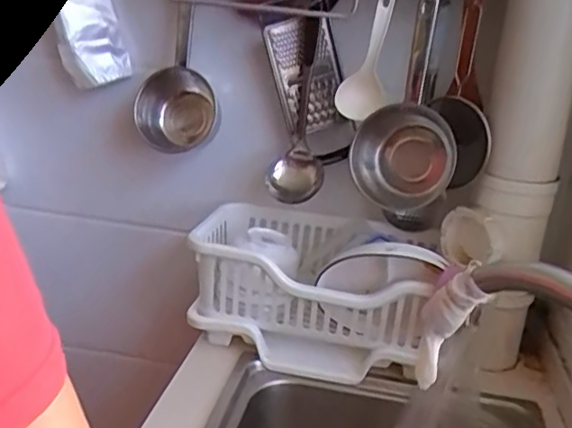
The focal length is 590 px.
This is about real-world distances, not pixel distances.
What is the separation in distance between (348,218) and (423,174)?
0.15 meters

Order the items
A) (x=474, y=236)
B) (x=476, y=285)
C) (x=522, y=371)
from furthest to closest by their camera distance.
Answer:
(x=522, y=371)
(x=474, y=236)
(x=476, y=285)

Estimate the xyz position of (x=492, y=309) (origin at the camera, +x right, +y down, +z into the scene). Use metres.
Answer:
(0.310, 0.144, 0.884)

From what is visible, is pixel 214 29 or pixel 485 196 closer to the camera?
pixel 485 196

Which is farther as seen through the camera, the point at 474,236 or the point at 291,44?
the point at 291,44

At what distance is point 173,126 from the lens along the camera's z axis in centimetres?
108.8

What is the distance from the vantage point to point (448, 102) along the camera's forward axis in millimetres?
911

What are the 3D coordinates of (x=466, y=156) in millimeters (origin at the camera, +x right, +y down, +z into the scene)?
(286, -91, 934)

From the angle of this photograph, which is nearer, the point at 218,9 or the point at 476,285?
the point at 476,285

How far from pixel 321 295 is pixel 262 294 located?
0.12 metres

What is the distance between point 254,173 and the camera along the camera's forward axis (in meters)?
1.05

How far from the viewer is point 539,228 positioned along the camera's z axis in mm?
866

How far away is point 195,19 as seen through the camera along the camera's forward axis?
1069mm

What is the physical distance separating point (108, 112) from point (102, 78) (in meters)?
0.08

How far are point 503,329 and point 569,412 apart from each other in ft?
0.47

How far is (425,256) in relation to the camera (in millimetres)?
781

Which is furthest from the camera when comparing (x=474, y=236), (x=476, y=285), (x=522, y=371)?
(x=522, y=371)

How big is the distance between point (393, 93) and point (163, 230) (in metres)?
0.49

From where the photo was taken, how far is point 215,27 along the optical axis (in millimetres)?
1055

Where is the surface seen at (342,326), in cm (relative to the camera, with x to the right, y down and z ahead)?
(8.7, 17.2, 89.8)

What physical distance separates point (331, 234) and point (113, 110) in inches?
18.37

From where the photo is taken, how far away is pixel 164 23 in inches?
40.00

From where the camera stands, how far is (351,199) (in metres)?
0.96
